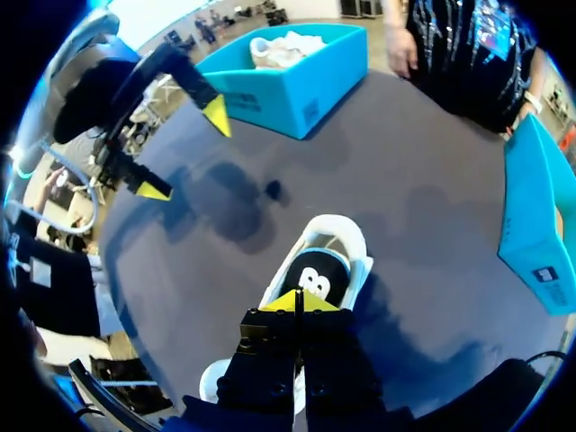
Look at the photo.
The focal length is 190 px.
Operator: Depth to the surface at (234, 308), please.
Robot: 25.0 centimetres
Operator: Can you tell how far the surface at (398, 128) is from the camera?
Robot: 28.9 centimetres
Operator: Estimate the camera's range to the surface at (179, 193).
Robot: 35.1 centimetres
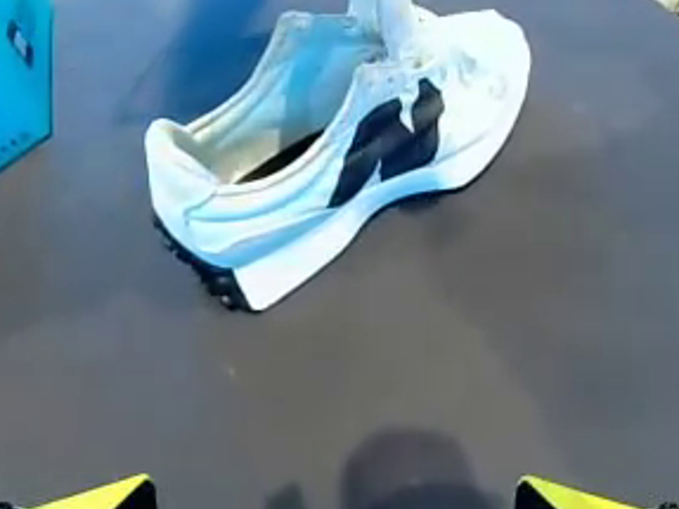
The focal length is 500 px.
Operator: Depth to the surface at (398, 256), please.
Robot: 31.1 centimetres
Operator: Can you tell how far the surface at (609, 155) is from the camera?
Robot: 32.6 centimetres
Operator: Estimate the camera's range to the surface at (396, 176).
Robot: 29.4 centimetres
